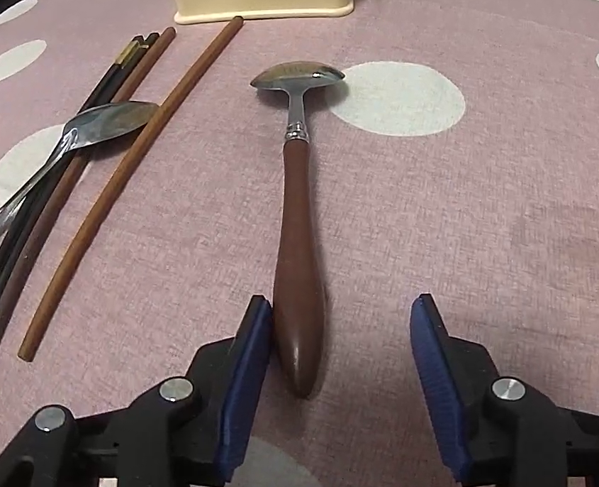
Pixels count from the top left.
- point 213,220 depth from viewpoint (millimetres): 164
- true distance point 96,73 to point 327,154 (millimetres): 180
- Euclidean distance point 480,199 to point 262,231 (millimetres): 84
- point 96,73 observed depth (millimetres): 252
- measured depth of point 344,118 (millimetres): 196
